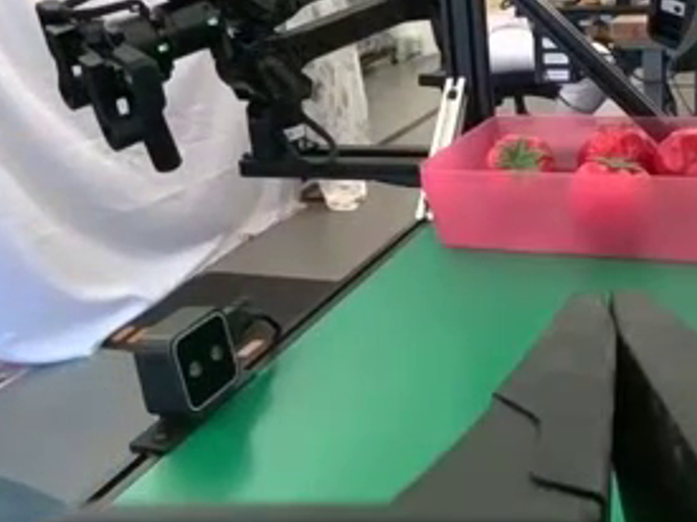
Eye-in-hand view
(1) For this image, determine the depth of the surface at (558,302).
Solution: about 55.0 cm
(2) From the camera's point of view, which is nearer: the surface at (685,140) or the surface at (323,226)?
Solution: the surface at (685,140)
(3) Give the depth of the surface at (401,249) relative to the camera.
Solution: about 68.3 cm
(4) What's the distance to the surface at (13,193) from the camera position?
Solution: about 270.1 cm
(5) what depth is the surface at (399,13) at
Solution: about 98.9 cm
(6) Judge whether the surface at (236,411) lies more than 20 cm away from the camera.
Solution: yep
